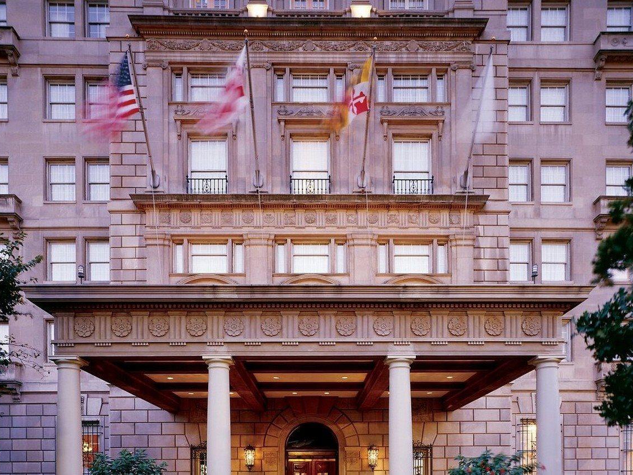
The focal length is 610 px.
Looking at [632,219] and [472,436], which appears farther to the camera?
[472,436]

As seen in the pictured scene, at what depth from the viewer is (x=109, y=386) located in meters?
24.8

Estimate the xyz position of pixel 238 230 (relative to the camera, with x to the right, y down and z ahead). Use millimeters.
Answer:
(-3137, -292, 24333)

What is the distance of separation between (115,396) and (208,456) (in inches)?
396

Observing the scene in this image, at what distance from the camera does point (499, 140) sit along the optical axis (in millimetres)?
25406

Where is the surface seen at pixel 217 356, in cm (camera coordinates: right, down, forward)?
(-254, 307, 1559)

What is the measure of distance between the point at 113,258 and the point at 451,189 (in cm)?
1398

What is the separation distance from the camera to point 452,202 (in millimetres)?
24379

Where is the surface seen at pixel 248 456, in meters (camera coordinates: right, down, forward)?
(-2.71, 8.71, 24.09)

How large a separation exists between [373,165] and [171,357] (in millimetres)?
12610

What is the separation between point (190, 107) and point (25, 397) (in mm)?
13896

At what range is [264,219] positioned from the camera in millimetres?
24432

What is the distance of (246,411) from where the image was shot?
24714 millimetres

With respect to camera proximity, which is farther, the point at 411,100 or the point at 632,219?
the point at 411,100

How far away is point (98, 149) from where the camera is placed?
26.6 m

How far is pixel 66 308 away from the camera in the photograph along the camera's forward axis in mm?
15570

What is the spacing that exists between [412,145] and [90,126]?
504 inches

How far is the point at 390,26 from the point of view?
2481cm

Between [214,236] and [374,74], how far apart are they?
30.2 feet

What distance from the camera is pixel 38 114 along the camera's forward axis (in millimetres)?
26481
